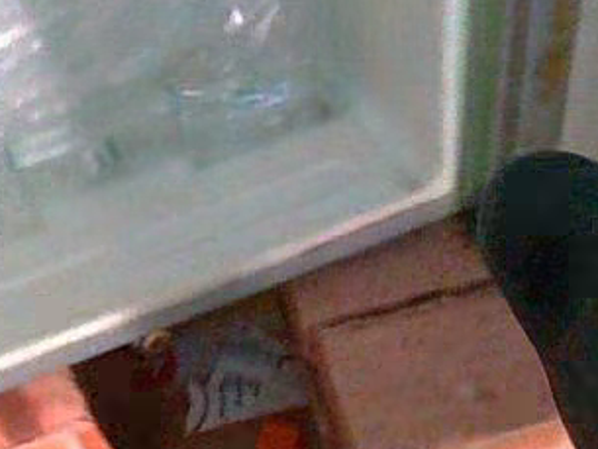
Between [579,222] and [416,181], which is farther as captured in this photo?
[416,181]

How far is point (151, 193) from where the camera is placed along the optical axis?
508 mm

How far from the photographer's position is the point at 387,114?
19.87 inches

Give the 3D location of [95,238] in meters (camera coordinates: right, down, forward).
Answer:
(-0.127, 0.009, 0.491)

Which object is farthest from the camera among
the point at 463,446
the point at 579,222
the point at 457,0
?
the point at 463,446

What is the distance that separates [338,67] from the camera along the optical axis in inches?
20.21

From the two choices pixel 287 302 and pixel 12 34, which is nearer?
pixel 12 34

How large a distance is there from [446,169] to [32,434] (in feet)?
1.05

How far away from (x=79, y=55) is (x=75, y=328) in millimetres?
156

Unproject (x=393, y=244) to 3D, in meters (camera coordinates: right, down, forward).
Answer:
(0.058, 0.012, 0.526)

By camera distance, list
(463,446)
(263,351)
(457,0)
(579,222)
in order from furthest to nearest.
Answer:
(263,351) > (463,446) > (457,0) > (579,222)

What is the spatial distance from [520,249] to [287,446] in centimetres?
57.4

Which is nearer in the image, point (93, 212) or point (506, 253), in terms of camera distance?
point (506, 253)

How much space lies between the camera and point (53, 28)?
421 millimetres

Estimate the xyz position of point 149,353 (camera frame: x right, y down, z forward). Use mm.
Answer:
(-132, 113, 708)

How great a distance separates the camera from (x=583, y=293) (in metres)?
0.09

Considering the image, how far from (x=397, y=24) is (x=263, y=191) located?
0.13 metres

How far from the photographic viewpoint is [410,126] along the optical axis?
48.8 cm

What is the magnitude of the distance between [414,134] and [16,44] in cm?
23.7

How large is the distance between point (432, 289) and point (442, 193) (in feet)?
0.20

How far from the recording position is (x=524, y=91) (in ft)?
1.25

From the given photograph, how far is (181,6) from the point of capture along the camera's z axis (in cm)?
44.2

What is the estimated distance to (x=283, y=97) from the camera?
0.51m
